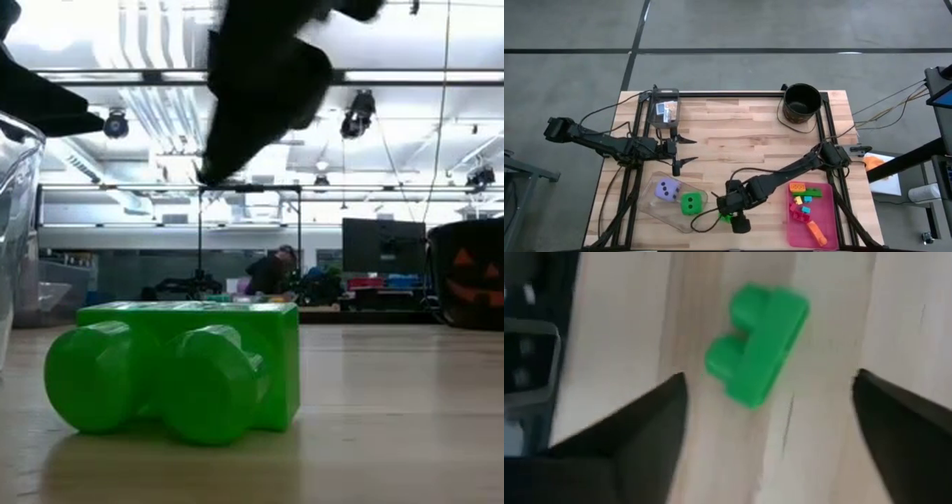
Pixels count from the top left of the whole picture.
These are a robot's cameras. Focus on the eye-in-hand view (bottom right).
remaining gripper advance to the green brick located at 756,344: 0.06 m
